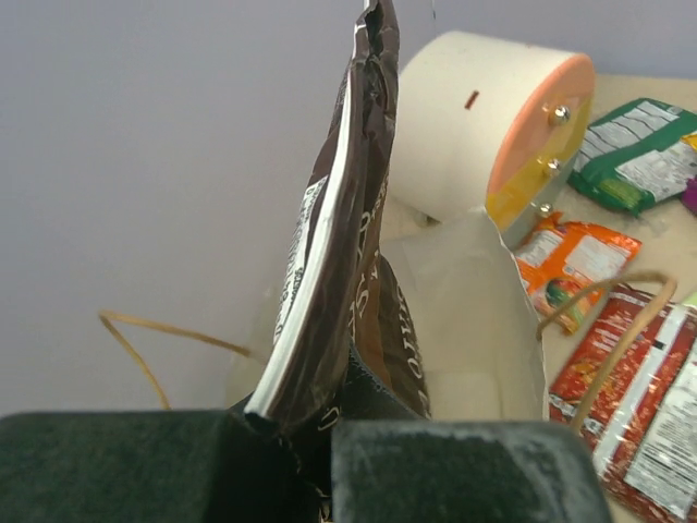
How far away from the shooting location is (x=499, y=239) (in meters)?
0.281

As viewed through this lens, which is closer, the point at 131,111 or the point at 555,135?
the point at 131,111

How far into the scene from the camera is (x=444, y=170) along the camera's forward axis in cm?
49.0

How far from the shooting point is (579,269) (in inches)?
21.46

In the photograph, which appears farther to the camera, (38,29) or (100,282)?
(100,282)

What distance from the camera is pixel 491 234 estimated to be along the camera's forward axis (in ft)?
0.923

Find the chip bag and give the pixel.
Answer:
(343, 251)

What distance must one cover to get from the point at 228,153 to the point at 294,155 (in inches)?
5.10

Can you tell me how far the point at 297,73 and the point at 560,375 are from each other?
0.510 m

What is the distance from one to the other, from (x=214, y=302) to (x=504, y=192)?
0.376 metres

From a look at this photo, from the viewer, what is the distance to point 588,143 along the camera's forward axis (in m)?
0.653

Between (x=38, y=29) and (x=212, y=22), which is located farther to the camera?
(x=212, y=22)

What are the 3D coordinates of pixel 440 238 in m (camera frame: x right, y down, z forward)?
(0.060, -0.019, 0.294)

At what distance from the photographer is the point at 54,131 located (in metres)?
0.334

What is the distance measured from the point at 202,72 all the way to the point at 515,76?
1.083ft

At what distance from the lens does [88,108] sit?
1.154ft

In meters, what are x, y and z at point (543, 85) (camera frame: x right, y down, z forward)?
(0.194, -0.183, 0.428)

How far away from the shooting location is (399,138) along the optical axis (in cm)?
52.3
